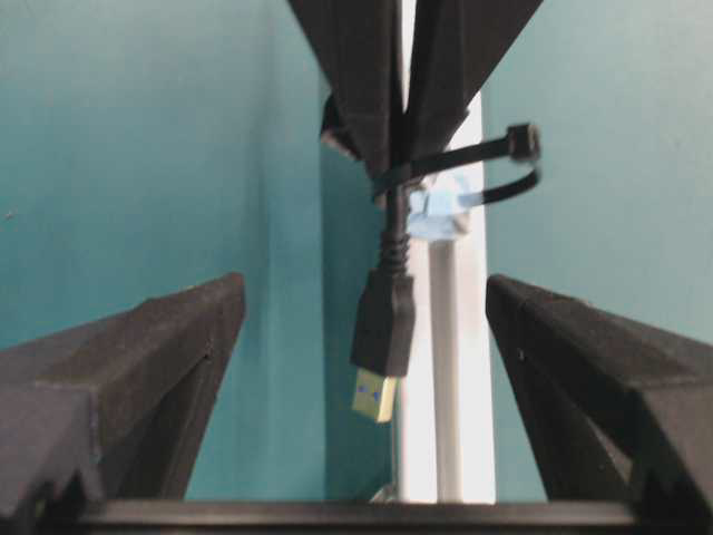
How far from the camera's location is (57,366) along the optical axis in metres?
0.090

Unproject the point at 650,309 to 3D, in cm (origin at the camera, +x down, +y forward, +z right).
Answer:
(1.7, 25.3, 10.9)

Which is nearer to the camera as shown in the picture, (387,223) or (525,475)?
(387,223)

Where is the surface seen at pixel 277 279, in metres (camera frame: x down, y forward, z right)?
(0.006, 0.246, -0.023)

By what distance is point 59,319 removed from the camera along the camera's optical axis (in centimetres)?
24.0

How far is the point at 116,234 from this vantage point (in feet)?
0.800

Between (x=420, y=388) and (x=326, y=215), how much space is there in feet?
0.226

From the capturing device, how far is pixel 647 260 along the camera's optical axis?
25.5 centimetres

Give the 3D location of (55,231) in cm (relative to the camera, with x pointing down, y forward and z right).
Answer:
(-1.1, 24.3, -9.9)

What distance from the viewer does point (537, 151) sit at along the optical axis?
0.503 ft

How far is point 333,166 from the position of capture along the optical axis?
0.251 m

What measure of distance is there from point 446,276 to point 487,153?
7.6 cm

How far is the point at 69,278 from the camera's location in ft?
0.793

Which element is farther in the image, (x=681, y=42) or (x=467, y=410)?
(x=681, y=42)

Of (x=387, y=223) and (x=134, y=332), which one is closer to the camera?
(x=134, y=332)

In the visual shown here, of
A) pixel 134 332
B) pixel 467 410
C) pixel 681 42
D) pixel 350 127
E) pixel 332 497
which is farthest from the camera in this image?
pixel 681 42

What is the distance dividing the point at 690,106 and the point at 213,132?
174mm

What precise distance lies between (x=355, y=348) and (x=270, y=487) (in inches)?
3.01

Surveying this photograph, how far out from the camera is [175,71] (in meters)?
0.250

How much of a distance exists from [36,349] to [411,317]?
10.6 centimetres

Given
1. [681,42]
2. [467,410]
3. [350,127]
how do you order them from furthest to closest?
[681,42] > [467,410] > [350,127]

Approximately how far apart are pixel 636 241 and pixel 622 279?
15mm

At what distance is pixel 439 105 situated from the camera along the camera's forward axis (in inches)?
6.18
